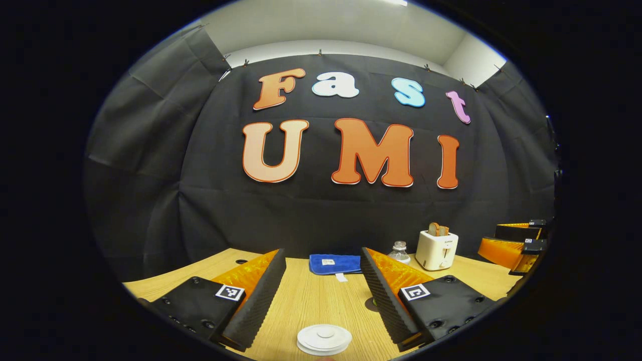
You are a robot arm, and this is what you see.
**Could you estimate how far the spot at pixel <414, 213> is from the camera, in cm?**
approximately 57.9 cm

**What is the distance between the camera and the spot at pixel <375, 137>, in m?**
approximately 0.644 m

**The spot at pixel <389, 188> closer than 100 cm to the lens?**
yes

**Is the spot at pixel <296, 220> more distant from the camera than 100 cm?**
no

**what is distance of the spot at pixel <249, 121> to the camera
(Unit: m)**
approximately 0.672 m

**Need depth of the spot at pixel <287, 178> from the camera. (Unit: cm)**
approximately 65.3 cm

